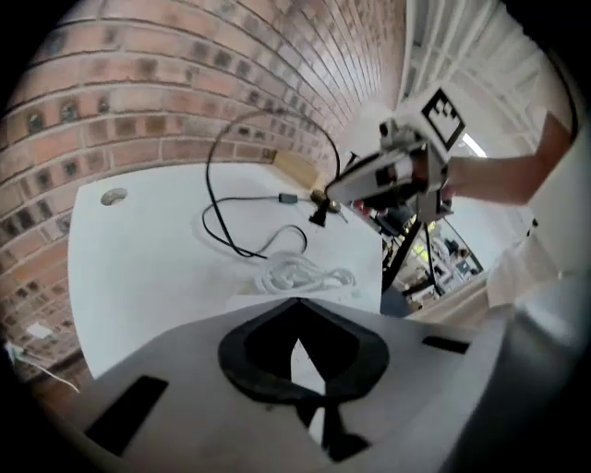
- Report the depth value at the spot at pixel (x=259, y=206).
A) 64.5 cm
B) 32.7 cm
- B
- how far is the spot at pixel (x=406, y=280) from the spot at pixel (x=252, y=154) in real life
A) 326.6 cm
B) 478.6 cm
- A
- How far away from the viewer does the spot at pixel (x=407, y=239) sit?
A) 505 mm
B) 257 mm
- A
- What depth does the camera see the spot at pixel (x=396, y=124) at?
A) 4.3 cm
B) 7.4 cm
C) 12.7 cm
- C
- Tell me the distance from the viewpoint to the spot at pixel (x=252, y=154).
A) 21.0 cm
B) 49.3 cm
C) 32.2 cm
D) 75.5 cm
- B
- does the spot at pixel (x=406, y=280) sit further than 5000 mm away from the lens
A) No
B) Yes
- A
